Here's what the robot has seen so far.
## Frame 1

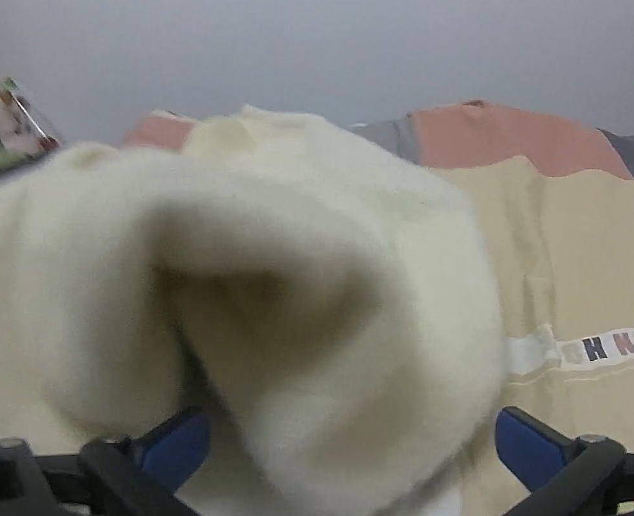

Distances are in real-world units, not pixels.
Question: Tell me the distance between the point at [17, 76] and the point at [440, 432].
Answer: 209.8 centimetres

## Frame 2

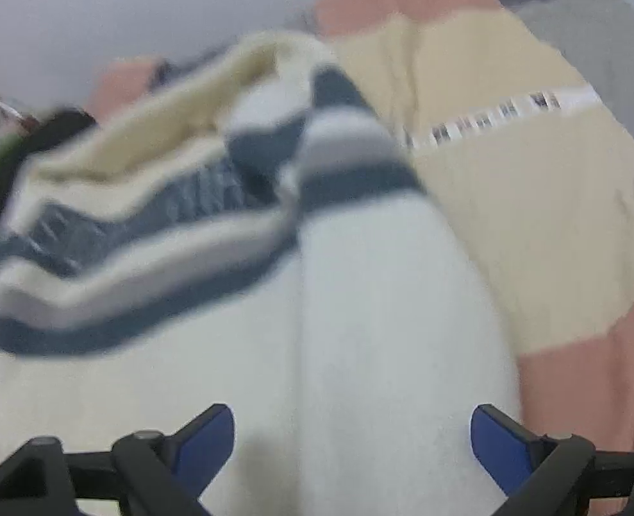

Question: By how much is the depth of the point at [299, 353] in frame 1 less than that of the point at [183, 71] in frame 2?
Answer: 53.8 centimetres

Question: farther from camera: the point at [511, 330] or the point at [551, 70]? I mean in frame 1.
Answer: The point at [551, 70]

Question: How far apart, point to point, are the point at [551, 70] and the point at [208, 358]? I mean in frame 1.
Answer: 159.1 centimetres

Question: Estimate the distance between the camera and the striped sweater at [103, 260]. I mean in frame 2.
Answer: 34.2 centimetres

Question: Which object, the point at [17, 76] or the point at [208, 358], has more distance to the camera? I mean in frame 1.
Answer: The point at [17, 76]

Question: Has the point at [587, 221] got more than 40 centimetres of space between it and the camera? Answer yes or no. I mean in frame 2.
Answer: No

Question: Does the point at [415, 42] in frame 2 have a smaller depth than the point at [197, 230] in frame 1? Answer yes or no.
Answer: No

